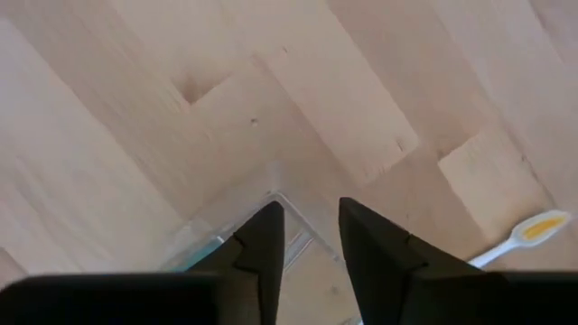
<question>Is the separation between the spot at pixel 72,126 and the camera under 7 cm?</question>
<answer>no</answer>
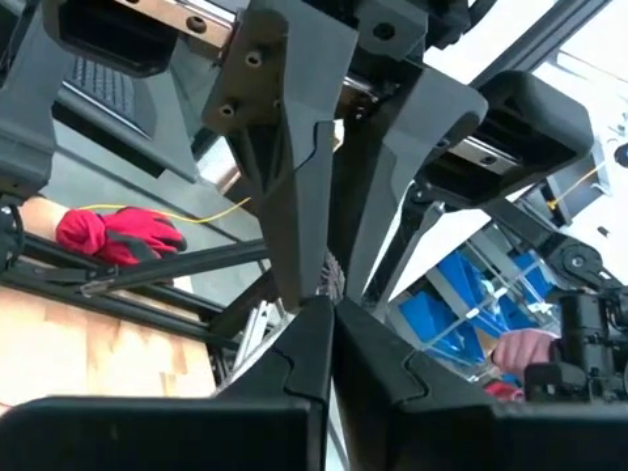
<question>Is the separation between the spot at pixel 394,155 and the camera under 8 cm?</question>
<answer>no</answer>
